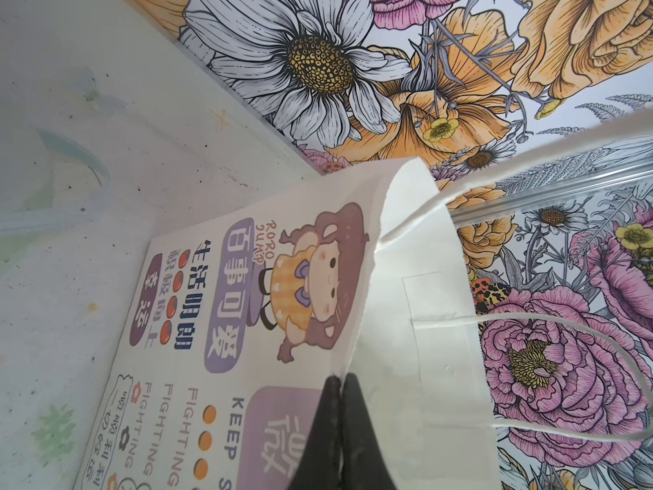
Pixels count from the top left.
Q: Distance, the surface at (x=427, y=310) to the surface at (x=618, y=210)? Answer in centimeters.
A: 68.7
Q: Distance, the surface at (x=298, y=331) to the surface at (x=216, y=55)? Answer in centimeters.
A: 42.5
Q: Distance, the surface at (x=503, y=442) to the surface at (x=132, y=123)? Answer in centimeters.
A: 86.6
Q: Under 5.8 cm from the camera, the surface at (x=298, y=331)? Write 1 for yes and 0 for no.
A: 0
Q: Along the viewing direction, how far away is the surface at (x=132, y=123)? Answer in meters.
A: 0.299
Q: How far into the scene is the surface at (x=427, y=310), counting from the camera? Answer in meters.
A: 0.245
